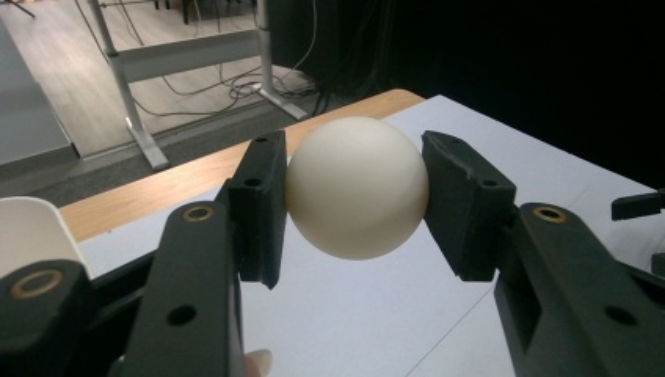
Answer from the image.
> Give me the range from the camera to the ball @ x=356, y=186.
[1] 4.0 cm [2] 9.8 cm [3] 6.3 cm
2
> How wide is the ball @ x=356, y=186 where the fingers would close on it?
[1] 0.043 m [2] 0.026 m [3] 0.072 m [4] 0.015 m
1
